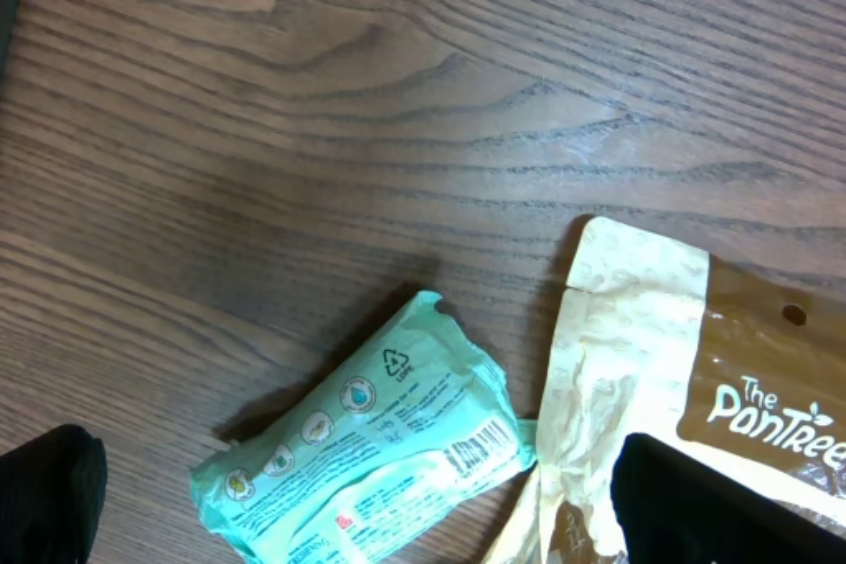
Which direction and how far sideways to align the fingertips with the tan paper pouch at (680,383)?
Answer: 106 mm to the right
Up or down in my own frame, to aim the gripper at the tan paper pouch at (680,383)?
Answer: down
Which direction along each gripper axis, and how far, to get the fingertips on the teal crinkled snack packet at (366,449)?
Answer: 6 mm to the right, then 71 mm down, then 74 mm forward
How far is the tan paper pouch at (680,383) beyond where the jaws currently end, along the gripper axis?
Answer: 67 mm
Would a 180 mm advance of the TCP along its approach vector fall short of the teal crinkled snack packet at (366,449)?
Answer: no
